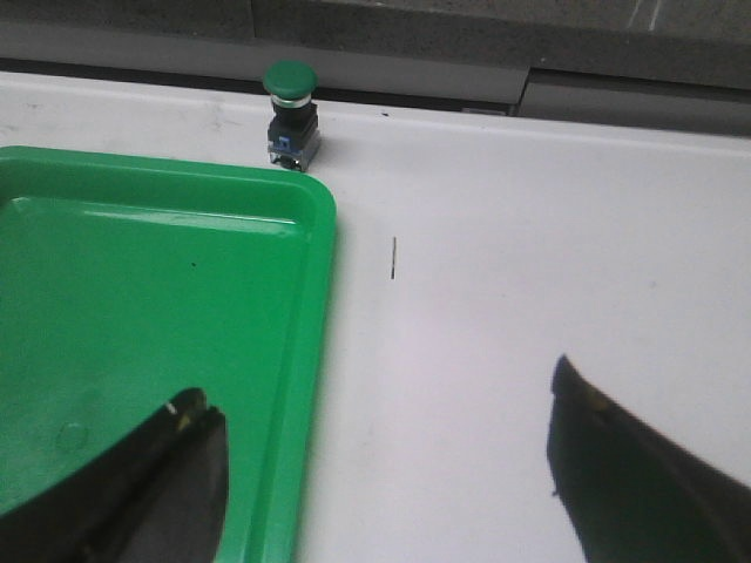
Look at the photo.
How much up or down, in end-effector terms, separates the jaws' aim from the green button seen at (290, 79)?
52 mm up

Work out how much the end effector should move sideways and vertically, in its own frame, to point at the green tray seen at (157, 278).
147 mm left, then 71 mm down

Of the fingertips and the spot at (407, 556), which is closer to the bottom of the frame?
The spot at (407, 556)

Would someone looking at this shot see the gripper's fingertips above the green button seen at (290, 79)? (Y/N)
N

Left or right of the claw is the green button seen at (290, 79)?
Left

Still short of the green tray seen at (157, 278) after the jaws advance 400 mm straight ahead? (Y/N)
N

